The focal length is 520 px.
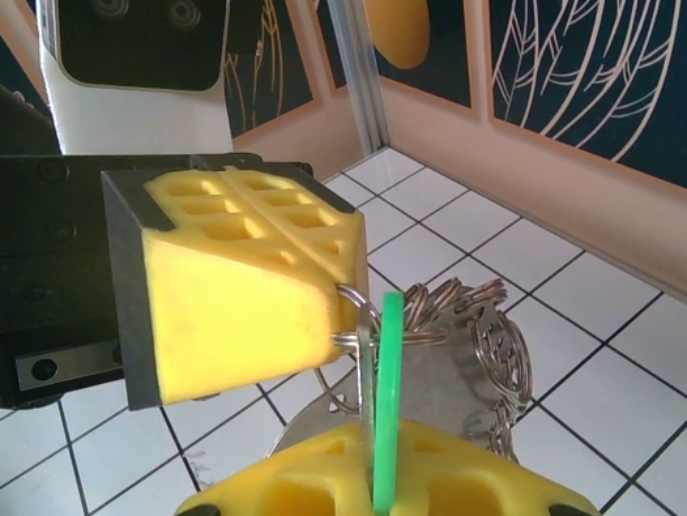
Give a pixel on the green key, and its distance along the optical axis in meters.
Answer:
(385, 387), 0.066 meters

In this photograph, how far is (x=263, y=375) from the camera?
0.096 meters

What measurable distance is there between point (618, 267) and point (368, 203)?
359mm

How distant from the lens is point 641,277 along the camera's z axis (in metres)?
0.559

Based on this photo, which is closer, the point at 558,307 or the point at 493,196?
the point at 558,307

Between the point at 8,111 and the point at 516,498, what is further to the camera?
the point at 8,111

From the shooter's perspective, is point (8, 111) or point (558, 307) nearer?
point (8, 111)

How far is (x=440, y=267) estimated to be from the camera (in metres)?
0.646

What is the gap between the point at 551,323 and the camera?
1.783ft

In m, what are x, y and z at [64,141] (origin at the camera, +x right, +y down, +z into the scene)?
(-0.080, -0.033, 0.151)

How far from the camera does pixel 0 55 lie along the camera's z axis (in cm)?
60.6

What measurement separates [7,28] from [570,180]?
0.673 meters

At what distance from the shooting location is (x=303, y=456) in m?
0.077

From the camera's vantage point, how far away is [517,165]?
0.674 meters

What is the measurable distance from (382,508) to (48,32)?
0.453ft

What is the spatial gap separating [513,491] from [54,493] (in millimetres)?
604

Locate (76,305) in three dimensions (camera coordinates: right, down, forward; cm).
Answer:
(-7.1, 1.3, 14.1)

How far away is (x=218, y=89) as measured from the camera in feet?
0.521
